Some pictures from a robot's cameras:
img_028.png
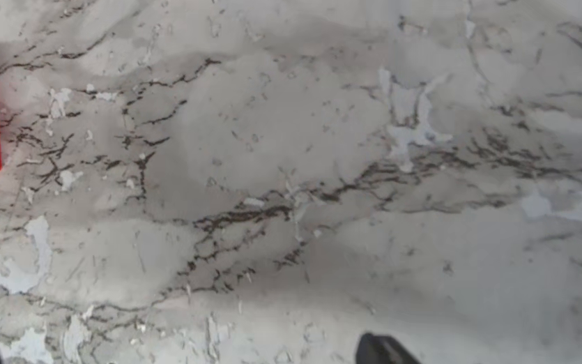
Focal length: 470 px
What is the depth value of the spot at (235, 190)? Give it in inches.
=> approx. 6.2 inches
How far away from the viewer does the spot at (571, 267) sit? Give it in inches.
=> approx. 6.6 inches
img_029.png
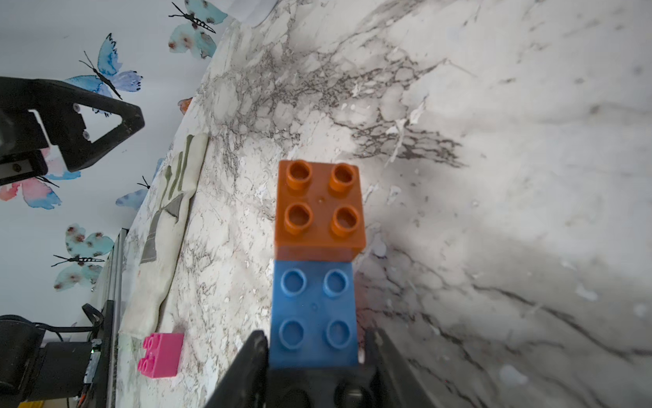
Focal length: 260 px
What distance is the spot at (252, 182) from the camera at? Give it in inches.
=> approx. 9.3 inches
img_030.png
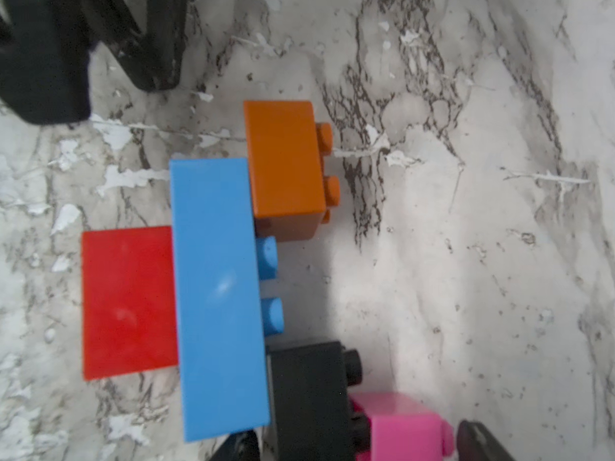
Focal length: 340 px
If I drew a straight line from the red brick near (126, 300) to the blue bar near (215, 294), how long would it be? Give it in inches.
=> approx. 0.8 inches
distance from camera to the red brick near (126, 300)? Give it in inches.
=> approx. 3.2 inches
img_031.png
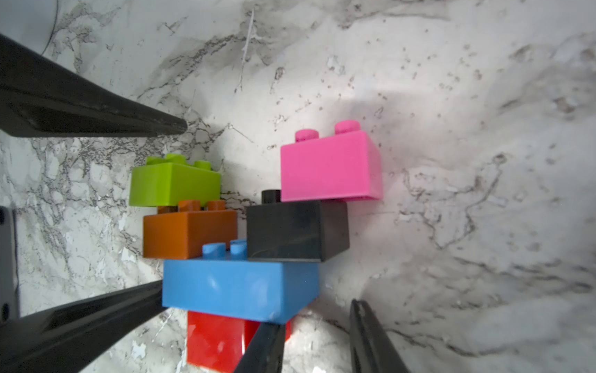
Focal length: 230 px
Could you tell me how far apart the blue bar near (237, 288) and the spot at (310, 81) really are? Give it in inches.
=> approx. 3.7 inches
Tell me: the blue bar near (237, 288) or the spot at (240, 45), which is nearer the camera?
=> the blue bar near (237, 288)
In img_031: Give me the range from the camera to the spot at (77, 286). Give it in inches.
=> approx. 8.1 inches
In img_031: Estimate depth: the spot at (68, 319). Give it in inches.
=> approx. 3.9 inches
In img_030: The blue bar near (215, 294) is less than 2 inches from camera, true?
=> no
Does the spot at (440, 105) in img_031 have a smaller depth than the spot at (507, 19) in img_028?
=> yes
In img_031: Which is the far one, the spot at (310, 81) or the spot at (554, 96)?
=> the spot at (310, 81)
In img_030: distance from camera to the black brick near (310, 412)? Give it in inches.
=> approx. 3.1 inches
